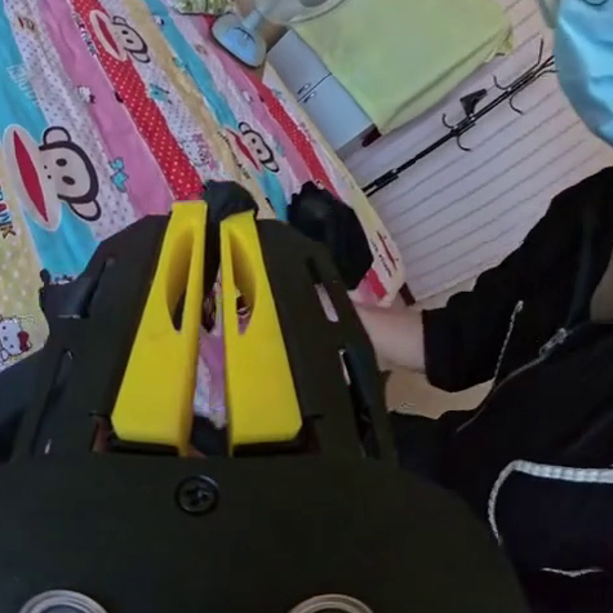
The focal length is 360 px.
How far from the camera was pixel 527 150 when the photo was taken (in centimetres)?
247.8

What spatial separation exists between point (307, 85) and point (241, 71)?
1295 mm

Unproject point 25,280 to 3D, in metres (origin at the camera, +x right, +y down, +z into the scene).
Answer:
(-0.445, -0.019, 0.471)

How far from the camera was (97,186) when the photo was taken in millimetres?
637

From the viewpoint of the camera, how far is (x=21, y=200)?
48.4cm

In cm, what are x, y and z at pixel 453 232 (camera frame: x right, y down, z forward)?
(131.3, -58.0, 311.2)

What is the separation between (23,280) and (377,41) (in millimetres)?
2620

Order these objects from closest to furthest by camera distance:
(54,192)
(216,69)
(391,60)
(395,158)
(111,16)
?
(54,192)
(111,16)
(216,69)
(391,60)
(395,158)

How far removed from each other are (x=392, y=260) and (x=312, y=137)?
0.683m

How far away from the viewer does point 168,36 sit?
100.7 cm

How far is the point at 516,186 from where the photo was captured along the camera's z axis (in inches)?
105.11

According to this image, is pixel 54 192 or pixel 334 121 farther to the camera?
pixel 334 121

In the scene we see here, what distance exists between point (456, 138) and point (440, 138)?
0.816ft

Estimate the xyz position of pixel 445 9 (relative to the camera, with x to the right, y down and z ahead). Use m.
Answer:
(1.104, -1.902, 1.906)

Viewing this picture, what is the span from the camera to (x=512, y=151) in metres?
2.522

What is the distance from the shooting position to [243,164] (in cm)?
109.3

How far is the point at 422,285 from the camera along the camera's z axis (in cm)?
351.7

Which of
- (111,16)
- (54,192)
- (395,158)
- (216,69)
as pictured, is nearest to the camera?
(54,192)

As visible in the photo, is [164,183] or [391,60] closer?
[164,183]

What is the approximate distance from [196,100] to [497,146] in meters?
2.482

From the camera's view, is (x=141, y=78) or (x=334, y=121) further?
(x=334, y=121)

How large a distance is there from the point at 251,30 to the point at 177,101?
2.730 ft

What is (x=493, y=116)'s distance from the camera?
7.976 ft
